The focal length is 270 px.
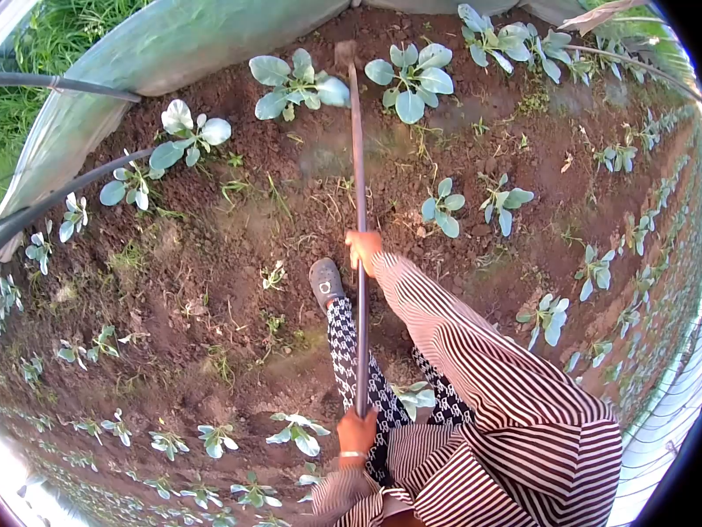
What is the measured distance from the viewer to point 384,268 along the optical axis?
1.590ft

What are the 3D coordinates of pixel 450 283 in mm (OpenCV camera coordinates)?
(429, 90, 1095)

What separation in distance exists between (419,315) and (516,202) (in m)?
0.768

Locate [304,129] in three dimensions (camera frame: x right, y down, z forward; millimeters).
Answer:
(-160, -480, 868)

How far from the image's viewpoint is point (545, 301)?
3.128 ft

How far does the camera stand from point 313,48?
721 millimetres

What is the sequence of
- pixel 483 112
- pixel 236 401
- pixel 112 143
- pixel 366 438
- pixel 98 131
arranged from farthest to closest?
pixel 236 401
pixel 483 112
pixel 112 143
pixel 98 131
pixel 366 438

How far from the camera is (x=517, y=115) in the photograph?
899mm

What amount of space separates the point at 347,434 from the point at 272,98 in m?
0.881

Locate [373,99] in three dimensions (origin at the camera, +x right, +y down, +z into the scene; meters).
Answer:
(0.098, -0.593, 0.847)

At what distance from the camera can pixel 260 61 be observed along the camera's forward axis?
0.567 m

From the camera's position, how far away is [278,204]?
925mm

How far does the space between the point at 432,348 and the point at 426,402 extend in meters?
0.763

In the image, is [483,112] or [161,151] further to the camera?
[483,112]

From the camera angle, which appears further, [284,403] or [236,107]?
[284,403]

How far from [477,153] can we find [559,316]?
849 millimetres

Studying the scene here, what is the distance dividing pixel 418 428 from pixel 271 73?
3.344 feet

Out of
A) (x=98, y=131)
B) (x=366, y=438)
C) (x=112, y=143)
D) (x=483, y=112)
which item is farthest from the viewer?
(x=483, y=112)

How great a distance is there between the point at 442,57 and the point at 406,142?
36.8 cm

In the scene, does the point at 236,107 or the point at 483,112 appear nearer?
the point at 236,107

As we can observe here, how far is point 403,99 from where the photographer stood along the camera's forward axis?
2.474 feet

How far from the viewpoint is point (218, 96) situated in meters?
0.719

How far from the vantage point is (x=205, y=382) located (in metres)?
1.043
